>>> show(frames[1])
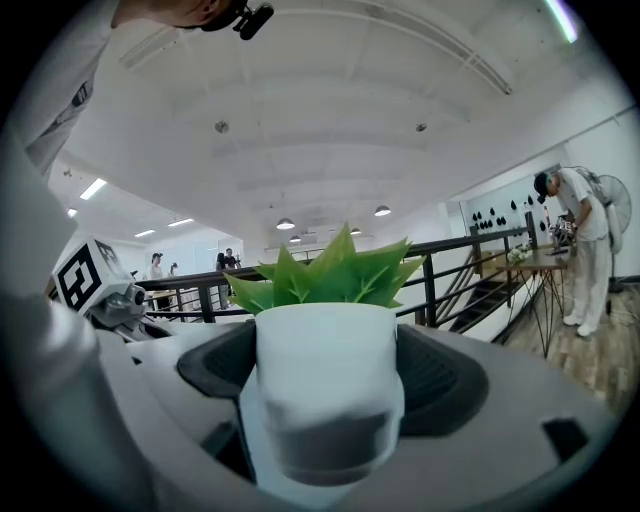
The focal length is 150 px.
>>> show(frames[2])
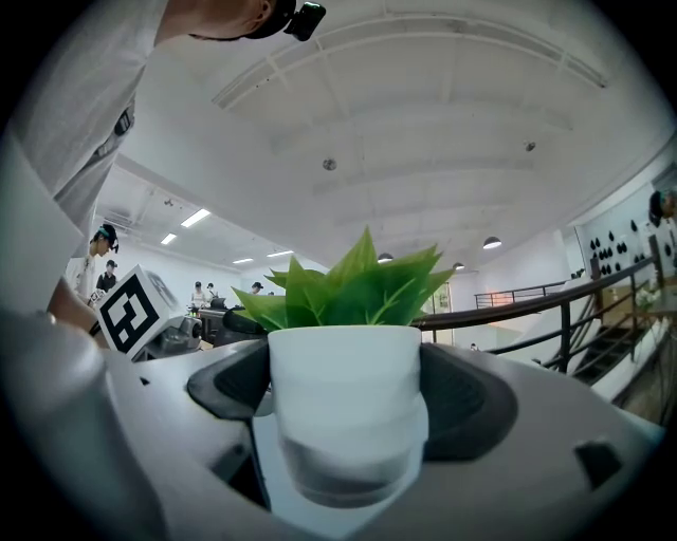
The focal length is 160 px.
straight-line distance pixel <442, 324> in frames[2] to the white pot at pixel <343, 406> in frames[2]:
2.7 ft
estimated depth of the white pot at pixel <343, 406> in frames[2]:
0.2 ft
